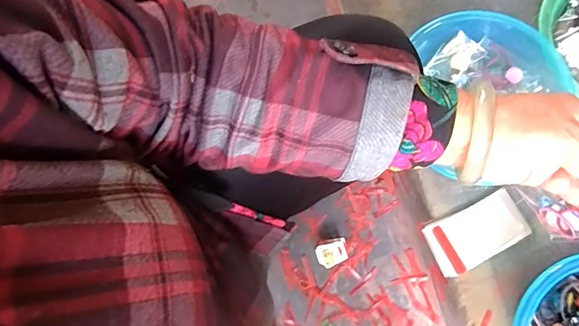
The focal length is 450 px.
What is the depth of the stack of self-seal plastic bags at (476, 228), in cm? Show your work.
Opposite edges: (433, 255), (521, 211)
Physical span ~ 12.5 cm
Span in pixels = sqrt((521 - 433)**2 + (255 - 211)**2) = 98 px
Distance = focal length * physical span / span in pixels = 450 * 12.5 / 98 = 57.4 cm
